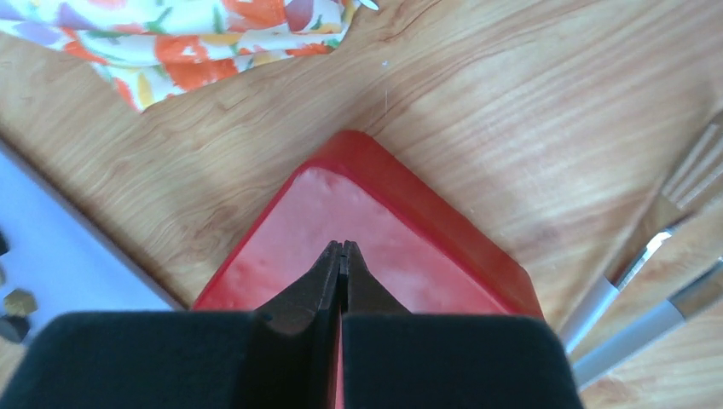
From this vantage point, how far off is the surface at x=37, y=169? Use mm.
~318 millimeters.

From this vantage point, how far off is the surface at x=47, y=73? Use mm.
~276 millimeters.

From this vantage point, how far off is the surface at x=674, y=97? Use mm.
~199 millimeters.

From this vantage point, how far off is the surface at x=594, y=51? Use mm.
~198 millimeters.

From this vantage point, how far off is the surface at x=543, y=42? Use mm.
~201 millimeters.

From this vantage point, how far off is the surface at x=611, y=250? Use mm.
~240 millimeters.

